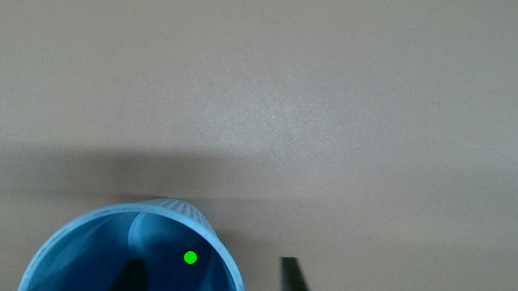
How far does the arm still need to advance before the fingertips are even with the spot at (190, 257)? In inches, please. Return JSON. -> {"value_in": 2.0}
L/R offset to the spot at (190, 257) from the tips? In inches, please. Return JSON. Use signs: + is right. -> {"right_in": -0.7}
